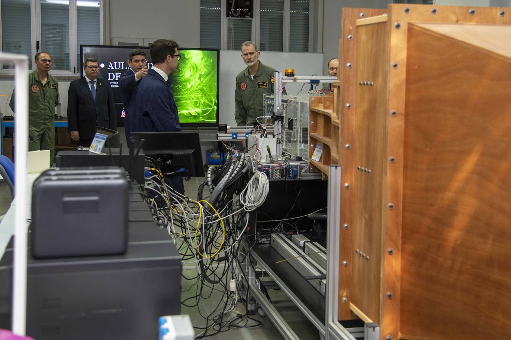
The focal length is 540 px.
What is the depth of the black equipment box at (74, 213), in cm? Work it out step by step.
Endpoints: (31, 212), (128, 212)
True span ≈ 21.8 cm
Span in the image = 128 - 31 = 97 px
Depth = focal length · true span / span in the image = 540 · 21.8 / 97 = 121.4 cm
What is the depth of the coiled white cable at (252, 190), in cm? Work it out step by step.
Endpoints: (266, 175), (244, 210)
True span ≈ 21.5 cm
Span in the image = √((266 - 244)² + (210 - 175)²) = 41 px
Depth = focal length · true span / span in the image = 540 · 21.5 / 41 = 283.2 cm
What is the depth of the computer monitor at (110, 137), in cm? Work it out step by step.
Endpoints: (96, 132), (119, 132)
True span ≈ 11.1 cm
Span in the image = 119 - 96 = 23 px
Depth = focal length · true span / span in the image = 540 · 11.1 / 23 = 260.6 cm
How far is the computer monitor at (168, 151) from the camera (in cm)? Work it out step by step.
Endpoints: (128, 146), (200, 147)
True span ≈ 37.3 cm
Span in the image = √((200 - 128)² + (147 - 146)²) = 72 px
Depth = focal length · true span / span in the image = 540 · 37.3 / 72 = 279.8 cm
